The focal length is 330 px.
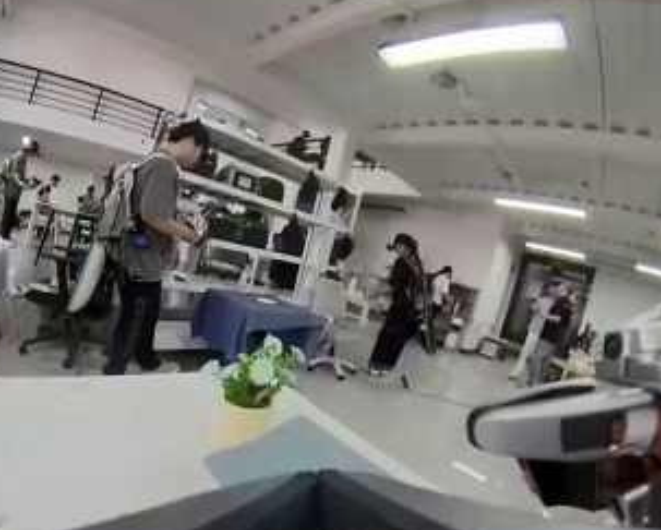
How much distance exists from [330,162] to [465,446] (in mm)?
3418

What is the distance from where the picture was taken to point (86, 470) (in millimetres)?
301

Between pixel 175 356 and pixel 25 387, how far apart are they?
2187mm

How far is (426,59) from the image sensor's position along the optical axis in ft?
6.827

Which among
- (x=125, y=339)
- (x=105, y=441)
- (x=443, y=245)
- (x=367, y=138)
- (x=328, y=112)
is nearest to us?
(x=105, y=441)

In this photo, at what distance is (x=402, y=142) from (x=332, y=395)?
3.091m

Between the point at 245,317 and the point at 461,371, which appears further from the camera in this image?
the point at 461,371

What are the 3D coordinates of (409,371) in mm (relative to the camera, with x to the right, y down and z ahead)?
(991, 1310, 3897)

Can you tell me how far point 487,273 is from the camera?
5.549m

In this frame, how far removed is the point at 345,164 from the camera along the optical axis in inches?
161.58

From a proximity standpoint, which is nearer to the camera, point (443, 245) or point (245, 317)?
point (245, 317)

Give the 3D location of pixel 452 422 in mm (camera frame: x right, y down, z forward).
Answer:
(1122, 1382, 2665)

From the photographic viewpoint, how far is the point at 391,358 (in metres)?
3.350

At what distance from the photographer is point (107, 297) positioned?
2049mm

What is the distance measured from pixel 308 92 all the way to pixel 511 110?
206.1 cm

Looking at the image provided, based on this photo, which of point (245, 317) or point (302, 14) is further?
point (302, 14)

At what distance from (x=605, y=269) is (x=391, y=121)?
505.7 centimetres

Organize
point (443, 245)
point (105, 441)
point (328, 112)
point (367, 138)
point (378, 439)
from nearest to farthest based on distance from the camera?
1. point (105, 441)
2. point (378, 439)
3. point (328, 112)
4. point (367, 138)
5. point (443, 245)

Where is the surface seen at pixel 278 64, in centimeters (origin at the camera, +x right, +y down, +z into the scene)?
(-49.0, -202.1, 307.3)

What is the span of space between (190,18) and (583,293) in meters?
7.280

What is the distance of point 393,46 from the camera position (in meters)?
2.046

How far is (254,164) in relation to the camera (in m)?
3.129

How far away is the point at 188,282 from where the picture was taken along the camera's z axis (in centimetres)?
236.0
